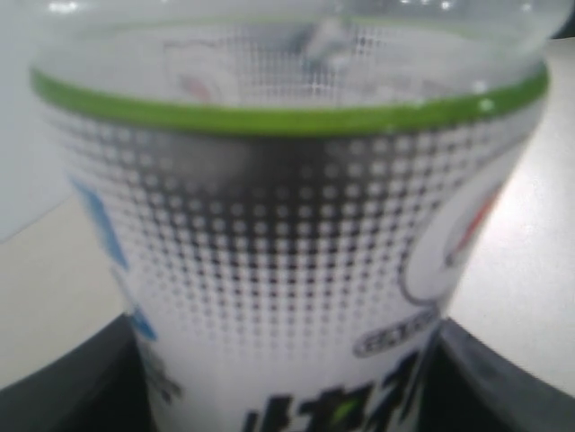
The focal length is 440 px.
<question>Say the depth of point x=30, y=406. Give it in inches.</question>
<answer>Roughly 2.4 inches from the viewpoint.</answer>
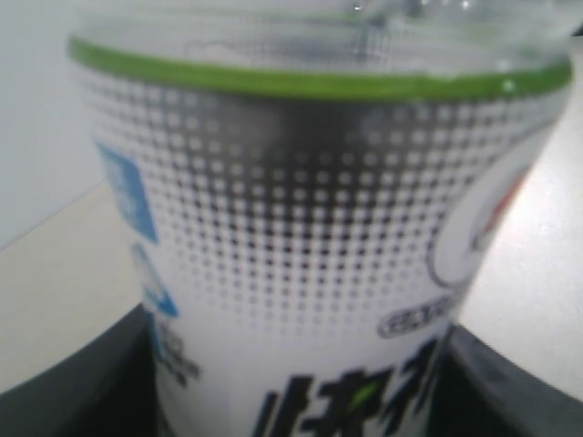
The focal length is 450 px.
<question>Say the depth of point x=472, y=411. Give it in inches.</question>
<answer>Roughly 2.6 inches from the viewpoint.</answer>
